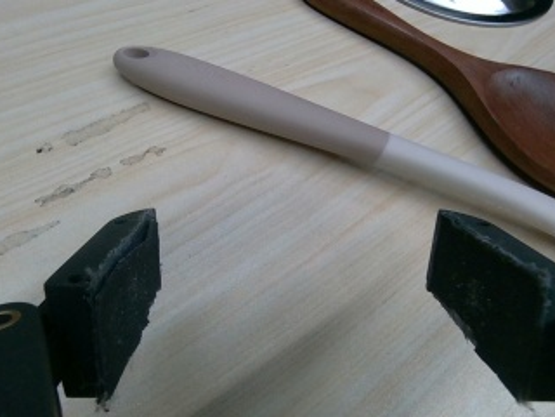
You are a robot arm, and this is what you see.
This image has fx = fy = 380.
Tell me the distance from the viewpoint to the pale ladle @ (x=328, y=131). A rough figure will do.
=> 0.16 metres.
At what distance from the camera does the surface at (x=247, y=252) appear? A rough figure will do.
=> 0.14 metres.
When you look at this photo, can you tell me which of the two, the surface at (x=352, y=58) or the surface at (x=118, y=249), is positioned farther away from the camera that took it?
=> The surface at (x=352, y=58).
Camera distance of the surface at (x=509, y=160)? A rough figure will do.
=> 0.18 metres.
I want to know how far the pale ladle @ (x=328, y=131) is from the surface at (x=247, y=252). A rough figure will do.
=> 0.06 metres.
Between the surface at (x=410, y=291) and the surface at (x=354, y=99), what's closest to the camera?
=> The surface at (x=410, y=291).
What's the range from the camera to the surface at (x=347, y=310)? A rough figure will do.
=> 0.13 metres.
